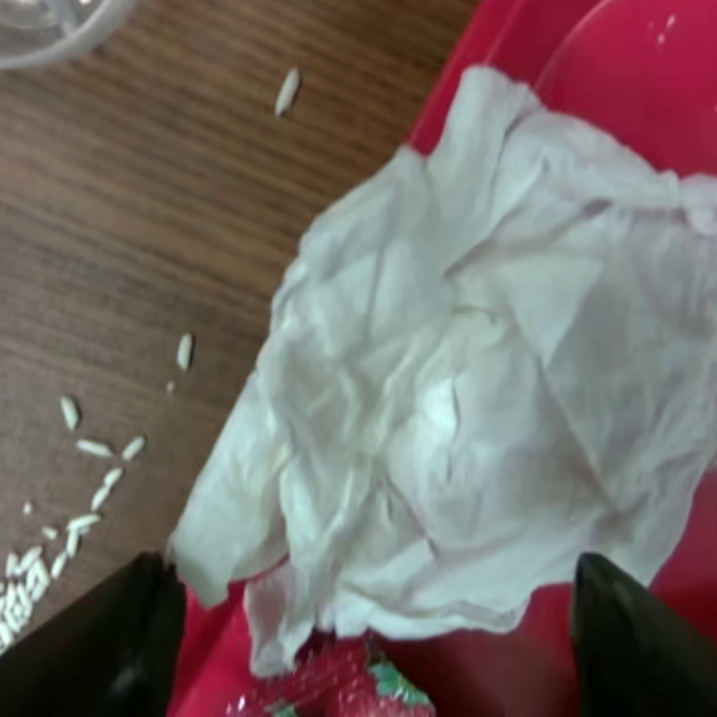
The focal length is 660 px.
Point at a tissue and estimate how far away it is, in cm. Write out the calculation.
Position in the image: (507, 386)
Edge pixels: (385, 632), (622, 145)
Span in the image = √((622 − 385)² + (632 − 145)²) = 542 px
True span ≈ 9.2 cm
Distance from the camera = focal length × true span / span in the image = 660 × 9.2 / 542 = 11.2 cm
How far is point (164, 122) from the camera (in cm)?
10.5
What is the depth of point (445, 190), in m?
0.102
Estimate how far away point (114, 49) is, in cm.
10.1
